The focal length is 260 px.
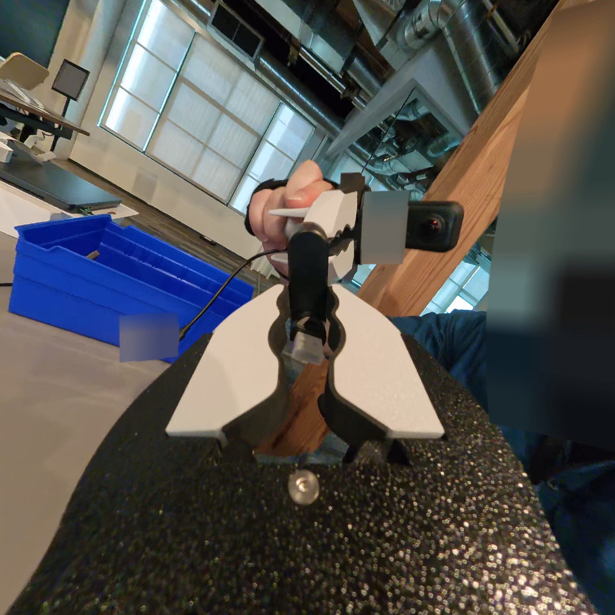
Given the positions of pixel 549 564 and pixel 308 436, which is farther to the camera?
pixel 308 436

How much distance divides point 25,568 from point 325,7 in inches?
152.80

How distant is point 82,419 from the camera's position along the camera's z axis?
240mm

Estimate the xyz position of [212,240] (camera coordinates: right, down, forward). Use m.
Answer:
(-1.823, -1.294, 4.954)

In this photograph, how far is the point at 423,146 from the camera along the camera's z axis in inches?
124.28

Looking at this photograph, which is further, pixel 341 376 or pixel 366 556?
pixel 341 376

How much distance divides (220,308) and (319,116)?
15.013 feet

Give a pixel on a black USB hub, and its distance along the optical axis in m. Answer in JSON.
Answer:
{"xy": [306, 266], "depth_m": 0.123}

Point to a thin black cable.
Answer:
[213, 299]

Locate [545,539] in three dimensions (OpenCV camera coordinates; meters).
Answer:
(0.042, 0.041, 0.046)

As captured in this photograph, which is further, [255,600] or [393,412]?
[393,412]

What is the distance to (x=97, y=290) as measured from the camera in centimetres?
29.9

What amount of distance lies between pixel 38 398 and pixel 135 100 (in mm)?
5764

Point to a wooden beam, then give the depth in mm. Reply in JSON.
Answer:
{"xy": [466, 186], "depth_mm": 771}

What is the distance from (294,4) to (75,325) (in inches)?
142.39

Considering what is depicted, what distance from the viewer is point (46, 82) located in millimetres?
3375

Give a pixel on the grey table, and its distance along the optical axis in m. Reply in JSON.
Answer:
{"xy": [50, 416], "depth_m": 0.226}

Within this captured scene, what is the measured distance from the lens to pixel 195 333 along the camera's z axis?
34.8 centimetres

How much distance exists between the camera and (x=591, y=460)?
0.273 meters

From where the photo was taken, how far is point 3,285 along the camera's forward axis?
0.319 metres

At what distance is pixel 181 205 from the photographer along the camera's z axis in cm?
469.7
